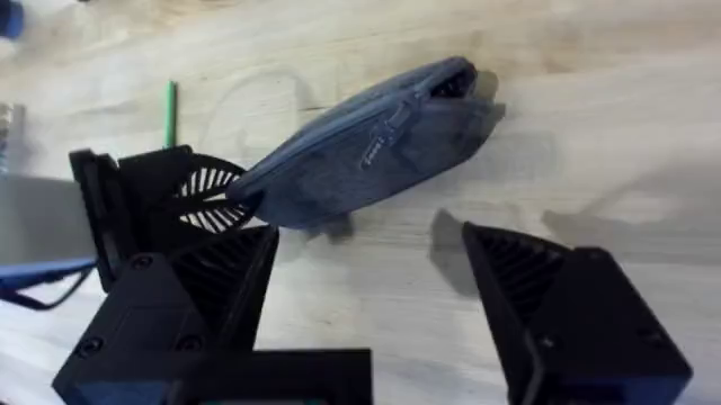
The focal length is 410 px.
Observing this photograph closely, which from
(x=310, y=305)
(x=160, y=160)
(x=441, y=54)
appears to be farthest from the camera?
(x=310, y=305)

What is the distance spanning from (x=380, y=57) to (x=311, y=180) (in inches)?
5.47

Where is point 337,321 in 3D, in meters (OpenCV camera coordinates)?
(-0.027, 0.118, 0.392)

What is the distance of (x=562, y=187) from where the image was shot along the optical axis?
30.0cm

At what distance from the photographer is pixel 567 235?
0.297 meters

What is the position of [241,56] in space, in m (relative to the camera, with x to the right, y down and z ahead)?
(-0.142, -0.161, 0.472)

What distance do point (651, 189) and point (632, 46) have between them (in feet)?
0.326

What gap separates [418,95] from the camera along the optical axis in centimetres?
26.8

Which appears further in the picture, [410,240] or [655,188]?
[410,240]

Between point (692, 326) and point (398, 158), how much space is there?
8.56 inches

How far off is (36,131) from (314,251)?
62.9 centimetres

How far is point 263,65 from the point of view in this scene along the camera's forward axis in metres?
0.454

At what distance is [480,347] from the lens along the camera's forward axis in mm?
323

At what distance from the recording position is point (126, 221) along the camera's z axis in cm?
28.5

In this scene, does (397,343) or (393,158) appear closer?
(393,158)

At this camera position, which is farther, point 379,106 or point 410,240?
point 410,240

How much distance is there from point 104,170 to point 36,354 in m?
0.626

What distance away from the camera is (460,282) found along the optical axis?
334mm

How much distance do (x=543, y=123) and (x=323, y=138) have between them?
0.164 metres

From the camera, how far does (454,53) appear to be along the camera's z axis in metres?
0.346

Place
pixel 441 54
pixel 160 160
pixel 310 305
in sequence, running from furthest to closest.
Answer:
pixel 310 305
pixel 441 54
pixel 160 160

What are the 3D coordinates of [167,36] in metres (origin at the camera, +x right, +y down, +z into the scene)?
(-0.262, -0.213, 0.543)

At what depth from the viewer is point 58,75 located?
68.7 centimetres
